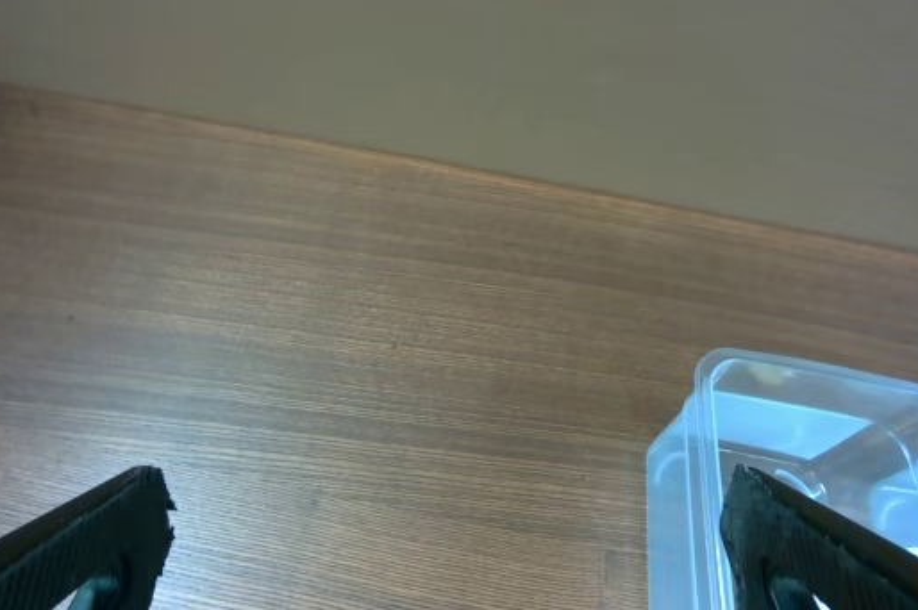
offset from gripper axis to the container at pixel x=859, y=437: right: 23.0 cm and down: 14.3 cm
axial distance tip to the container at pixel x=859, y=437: 18.2 cm
